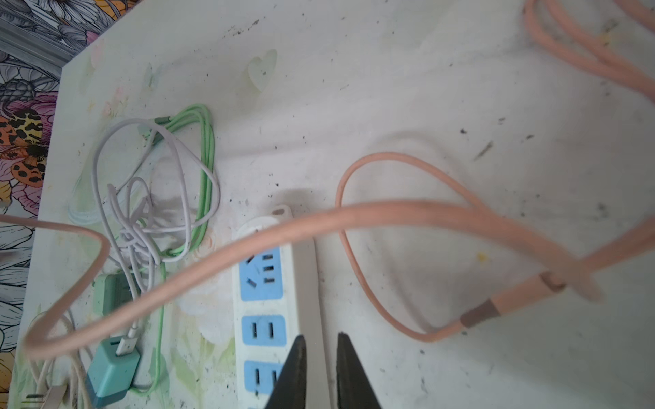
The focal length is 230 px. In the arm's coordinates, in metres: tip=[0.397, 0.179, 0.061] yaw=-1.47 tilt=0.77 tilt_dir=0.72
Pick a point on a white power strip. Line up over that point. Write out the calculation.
White power strip: pixel (274, 278)
Spot straight below the gripper: (359, 316)
Gap right in the picture ≈ -0.042 m
Gap up in the picture ≈ 0.021 m
Picture right, in the arm's axes = (cos(yaw), sin(yaw)) = (cos(-1.47), sin(-1.47)) = (0.101, -0.995)
Picture up, in the arm's axes = (-sin(yaw), cos(yaw)) = (0.995, 0.101)
Move = gap right × picture right + gap up × picture up = -0.042 × (0.101, -0.995) + 0.021 × (0.995, 0.101) = (0.017, 0.044) m
Target = tip + move = (0.397, 0.179) + (0.017, 0.044) = (0.414, 0.223) m
Distance to move = √(0.017² + 0.044²) = 0.047 m
Lined up already (within 0.02 m)? 0.047 ≥ 0.02, so no
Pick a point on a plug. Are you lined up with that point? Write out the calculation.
Plug: pixel (112, 369)
Spot straight below the gripper: (359, 316)
Gap right in the picture ≈ -0.240 m
Gap up in the picture ≈ -0.068 m
Picture right, in the arm's axes = (cos(yaw), sin(yaw)) = (cos(-1.47), sin(-1.47)) = (0.101, -0.995)
Picture up, in the arm's axes = (-sin(yaw), cos(yaw)) = (0.995, 0.101)
Move = gap right × picture right + gap up × picture up = -0.240 × (0.101, -0.995) + (-0.068) × (0.995, 0.101) = (-0.092, 0.232) m
Target = tip + move = (0.397, 0.179) + (-0.092, 0.232) = (0.305, 0.411) m
Distance to move = √((-0.092)² + 0.232²) = 0.250 m
Lined up (within 0.02 m)? 0.250 ≥ 0.02, so no
